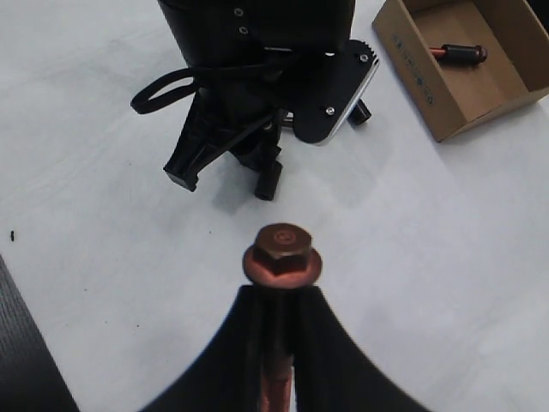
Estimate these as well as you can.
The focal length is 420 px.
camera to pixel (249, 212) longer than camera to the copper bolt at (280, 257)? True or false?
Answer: true
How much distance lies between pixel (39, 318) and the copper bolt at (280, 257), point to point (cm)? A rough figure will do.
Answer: ~30 cm
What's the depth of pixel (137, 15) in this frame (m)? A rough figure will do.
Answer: ~0.41 m
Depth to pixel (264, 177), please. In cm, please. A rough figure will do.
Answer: ~37 cm
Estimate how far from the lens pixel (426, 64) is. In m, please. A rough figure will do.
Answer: ~0.40 m
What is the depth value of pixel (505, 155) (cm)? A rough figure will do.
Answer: ~44 cm
